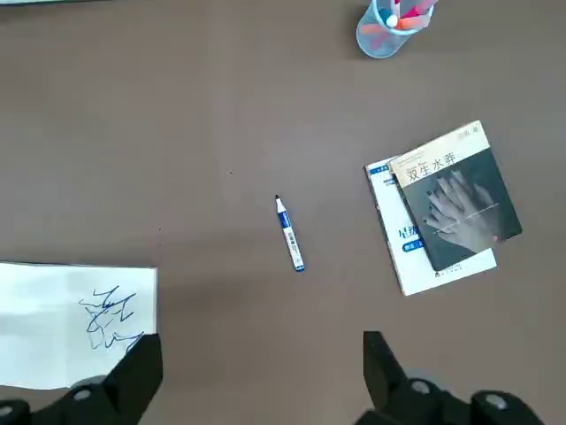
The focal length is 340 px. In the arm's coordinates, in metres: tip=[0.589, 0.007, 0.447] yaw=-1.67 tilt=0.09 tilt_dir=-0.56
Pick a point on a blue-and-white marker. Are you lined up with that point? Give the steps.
Blue-and-white marker: pixel (281, 212)
Going straight down, the gripper lands at: (270, 236)
Gap right in the image ≈ 0.019 m
Gap up in the image ≈ 0.042 m
Image right, in the arm's axes = (cos(yaw), sin(yaw)) = (cos(-1.67), sin(-1.67)) = (-0.099, -0.995)
Image up, in the arm's axes = (-sin(yaw), cos(yaw)) = (0.995, -0.099)
Move = gap right * image right + gap up * image up = 0.019 * (-0.099, -0.995) + 0.042 * (0.995, -0.099) = (0.040, -0.023) m
New position = tip + move = (0.589, 0.007) + (0.040, -0.023) = (0.629, -0.016) m
Length of the move = sqrt(0.040^2 + (-0.023)^2) = 0.046 m
Lined up (within 0.02 m)? 0.046 >= 0.02, so no
